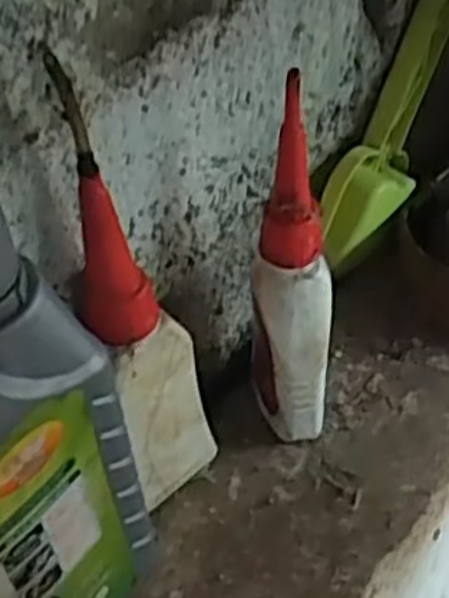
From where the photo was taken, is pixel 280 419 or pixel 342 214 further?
pixel 342 214

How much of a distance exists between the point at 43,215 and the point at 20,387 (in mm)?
83

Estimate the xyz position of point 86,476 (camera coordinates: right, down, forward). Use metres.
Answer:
(-0.050, 0.065, 0.341)

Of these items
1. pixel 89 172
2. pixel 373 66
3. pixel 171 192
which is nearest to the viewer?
pixel 89 172

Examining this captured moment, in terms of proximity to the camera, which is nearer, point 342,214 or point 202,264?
point 202,264

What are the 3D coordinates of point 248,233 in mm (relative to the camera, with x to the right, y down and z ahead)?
(13, -33, 487)

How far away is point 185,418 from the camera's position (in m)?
0.427

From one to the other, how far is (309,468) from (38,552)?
6.70 inches

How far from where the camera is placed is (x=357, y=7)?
469 millimetres

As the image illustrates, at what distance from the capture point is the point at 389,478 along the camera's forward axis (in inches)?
17.91

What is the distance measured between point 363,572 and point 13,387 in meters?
0.207

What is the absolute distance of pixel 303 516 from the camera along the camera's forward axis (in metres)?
0.442

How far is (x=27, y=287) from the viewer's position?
29.1cm

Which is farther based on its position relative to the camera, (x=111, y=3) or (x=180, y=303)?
(x=180, y=303)

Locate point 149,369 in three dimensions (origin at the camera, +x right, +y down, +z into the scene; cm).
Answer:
(-3.1, 2.9, 39.0)

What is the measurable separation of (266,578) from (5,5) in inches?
10.35

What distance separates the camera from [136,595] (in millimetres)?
415

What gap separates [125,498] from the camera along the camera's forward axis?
1.227 feet

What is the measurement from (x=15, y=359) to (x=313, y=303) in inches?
6.44

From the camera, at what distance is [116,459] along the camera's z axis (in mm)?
353

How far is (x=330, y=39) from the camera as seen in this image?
0.458 m

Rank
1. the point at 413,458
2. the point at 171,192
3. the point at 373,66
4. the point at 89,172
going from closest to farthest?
the point at 89,172
the point at 171,192
the point at 413,458
the point at 373,66
